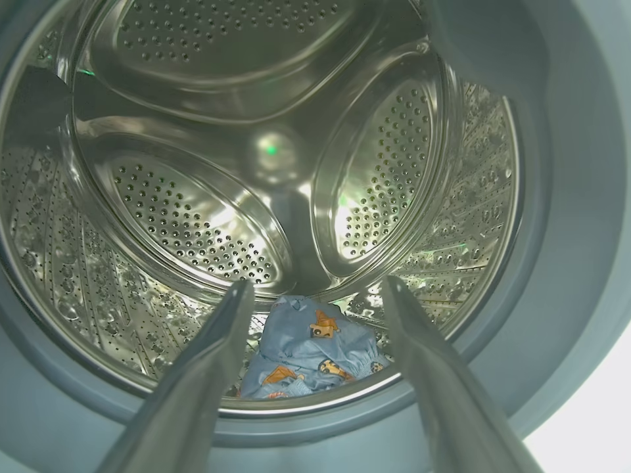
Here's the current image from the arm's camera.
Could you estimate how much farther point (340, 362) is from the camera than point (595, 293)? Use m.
0.176
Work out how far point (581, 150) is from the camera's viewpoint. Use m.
0.105
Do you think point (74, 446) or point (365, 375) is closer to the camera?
point (74, 446)
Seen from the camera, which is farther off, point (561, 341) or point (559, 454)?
point (559, 454)
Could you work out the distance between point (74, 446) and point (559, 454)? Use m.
0.282
